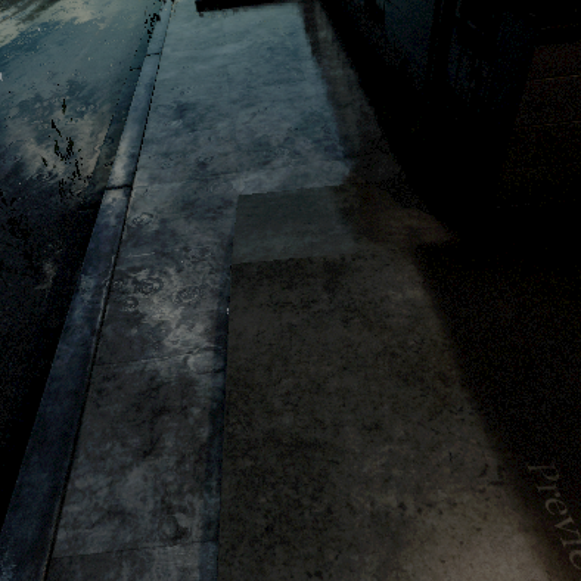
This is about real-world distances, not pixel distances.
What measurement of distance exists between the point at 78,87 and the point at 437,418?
963 cm

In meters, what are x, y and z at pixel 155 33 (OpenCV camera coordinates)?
(-3.12, -5.86, 10.85)

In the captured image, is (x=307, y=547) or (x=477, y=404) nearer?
(x=307, y=547)

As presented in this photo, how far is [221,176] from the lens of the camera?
5538mm

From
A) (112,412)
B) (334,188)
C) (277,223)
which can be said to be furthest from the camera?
(334,188)

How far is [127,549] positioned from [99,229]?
3339mm

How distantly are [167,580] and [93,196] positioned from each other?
188 inches

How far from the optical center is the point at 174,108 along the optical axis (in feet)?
23.9

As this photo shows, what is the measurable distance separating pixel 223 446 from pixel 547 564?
1619 millimetres

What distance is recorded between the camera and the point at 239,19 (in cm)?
1112

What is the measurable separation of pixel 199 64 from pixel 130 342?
7.02m

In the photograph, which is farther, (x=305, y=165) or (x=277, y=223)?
(x=305, y=165)

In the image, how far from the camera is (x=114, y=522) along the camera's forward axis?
2527 mm

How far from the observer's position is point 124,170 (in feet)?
19.0

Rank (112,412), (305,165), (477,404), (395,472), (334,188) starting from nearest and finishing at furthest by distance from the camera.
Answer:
(395,472) → (477,404) → (112,412) → (334,188) → (305,165)

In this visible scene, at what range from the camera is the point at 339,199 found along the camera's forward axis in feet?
15.9

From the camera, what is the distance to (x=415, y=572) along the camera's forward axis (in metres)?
2.12

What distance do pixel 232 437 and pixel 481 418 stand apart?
140 centimetres

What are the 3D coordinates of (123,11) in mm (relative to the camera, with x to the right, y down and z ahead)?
(-5201, -8580, 14565)

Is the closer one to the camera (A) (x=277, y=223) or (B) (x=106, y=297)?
(B) (x=106, y=297)

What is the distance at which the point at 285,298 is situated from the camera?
354 centimetres

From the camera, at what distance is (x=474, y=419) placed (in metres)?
2.71

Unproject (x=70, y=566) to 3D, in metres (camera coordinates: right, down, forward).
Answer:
(-1.19, 1.49, 2.35)
